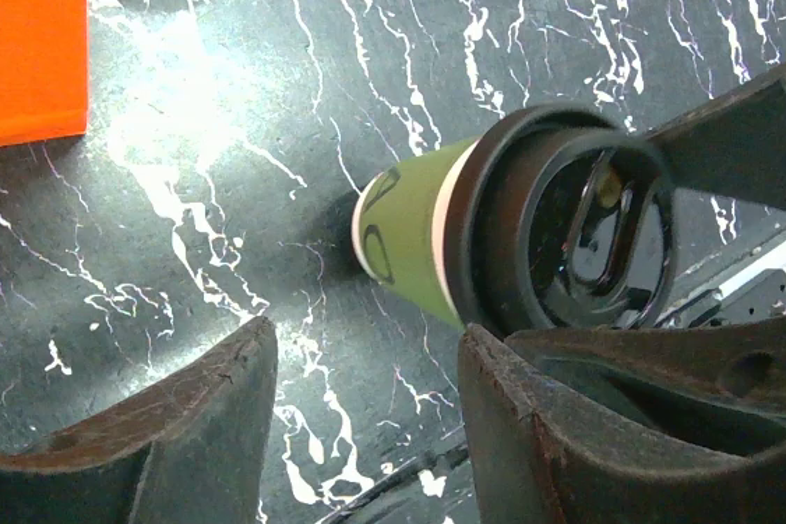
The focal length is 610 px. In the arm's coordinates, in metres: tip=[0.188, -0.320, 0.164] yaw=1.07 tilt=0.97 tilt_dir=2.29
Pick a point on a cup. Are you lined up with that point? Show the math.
Cup: pixel (413, 236)
Spot straight below the gripper: (228, 304)
Gap right in the image ≈ 0.039 m
Gap up in the image ≈ 0.027 m
Image right, in the arm's axes = (cos(yaw), sin(yaw)) = (cos(1.07), sin(1.07)) = (0.480, 0.877)
Image up, in the arm's axes = (-sin(yaw), cos(yaw)) = (-0.877, 0.480)
Move = gap right · image right + gap up · image up = 0.039 · (0.480, 0.877) + 0.027 · (-0.877, 0.480) = (-0.005, 0.047) m
New position = tip + move = (0.188, -0.320) + (-0.005, 0.047) = (0.183, -0.273) m
Distance to move = √((-0.005)² + 0.047²) = 0.047 m
Lined up (within 0.02 m)? 0.047 ≥ 0.02, so no
